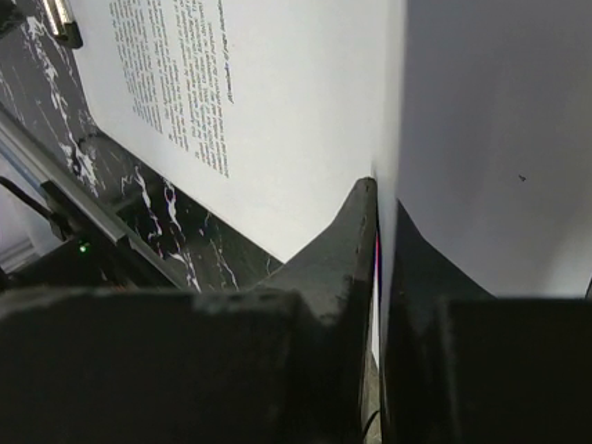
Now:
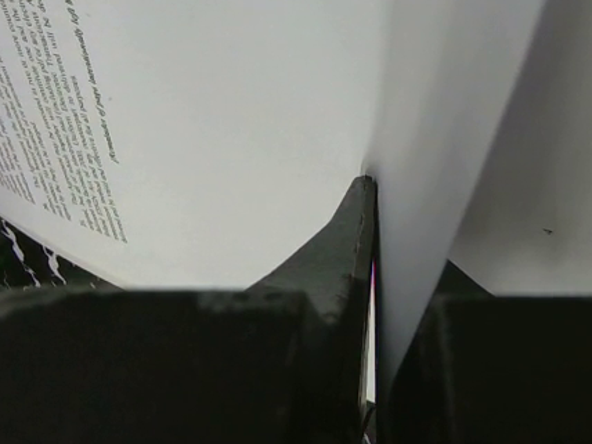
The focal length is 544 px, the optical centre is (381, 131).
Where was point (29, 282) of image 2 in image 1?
[153, 229]
